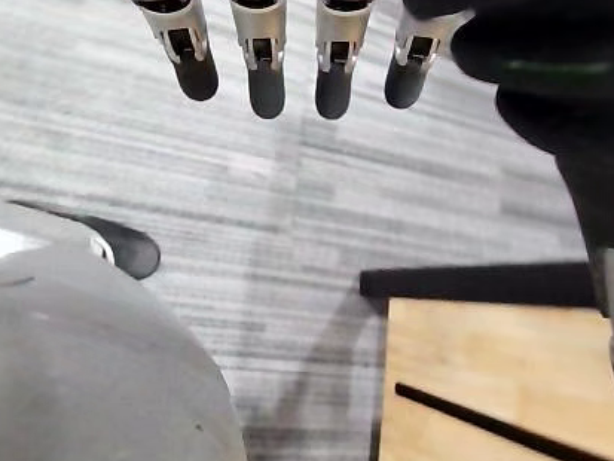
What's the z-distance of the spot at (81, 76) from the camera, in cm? 59.1 centimetres
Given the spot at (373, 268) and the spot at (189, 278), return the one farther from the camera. The spot at (373, 268)
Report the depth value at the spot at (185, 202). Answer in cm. 61.9 centimetres
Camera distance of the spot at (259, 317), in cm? 64.5 centimetres
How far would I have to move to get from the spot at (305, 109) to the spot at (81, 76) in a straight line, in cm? 31.7 centimetres
